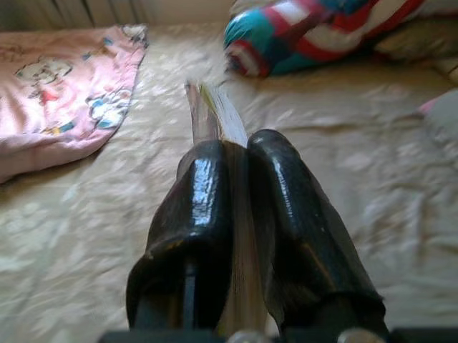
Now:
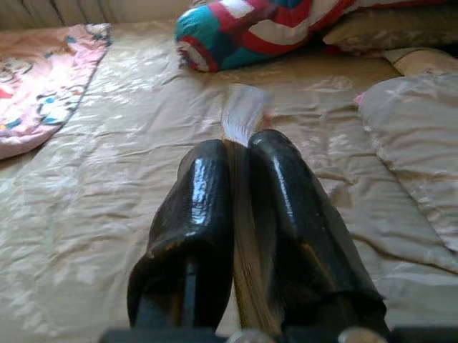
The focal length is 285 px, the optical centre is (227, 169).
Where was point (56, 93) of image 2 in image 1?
[104, 96]
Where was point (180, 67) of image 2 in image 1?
[226, 72]
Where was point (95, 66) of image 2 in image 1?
[137, 69]
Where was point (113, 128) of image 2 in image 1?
[170, 134]
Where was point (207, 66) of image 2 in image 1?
[257, 71]
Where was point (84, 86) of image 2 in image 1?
[130, 89]
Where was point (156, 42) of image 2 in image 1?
[194, 46]
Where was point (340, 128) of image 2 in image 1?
[407, 138]
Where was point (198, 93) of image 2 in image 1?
[252, 98]
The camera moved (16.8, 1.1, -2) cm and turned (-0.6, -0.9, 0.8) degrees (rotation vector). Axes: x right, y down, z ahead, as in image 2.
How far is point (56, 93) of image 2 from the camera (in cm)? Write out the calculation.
Match in image 1: (104, 96)
Lens distortion: small
With the camera's turn undone = (104, 96) rotated by (0.6, 0.9, -0.8) degrees = (108, 95)
Shift in x = 108 − 56 = 52 px
Pixels from centre = 108 − 227 = -119 px
Depth = (focal length × move right − pixels from centre × move ahead) ÷ shift = (285 × 16.8 − (-119) × (-2)) ÷ 52 = (4788 − 238) ÷ 52 = 4550 ÷ 52 = 87.5 cm
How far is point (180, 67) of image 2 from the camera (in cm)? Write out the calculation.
Match in image 1: (226, 72)
Lens distortion: small
With the camera's turn undone = (226, 72) rotated by (0.6, 0.9, -0.8) degrees = (229, 69)
Shift in x = 229 − 180 = 49 px
Pixels from centre = 229 − 227 = 2 px
Depth = (focal length × move right − pixels from centre × move ahead) ÷ shift = (285 × 16.8 − 2 × (-2)) ÷ 49 = (4788 − (-4)) ÷ 49 = 4792 ÷ 49 = 97.8 cm
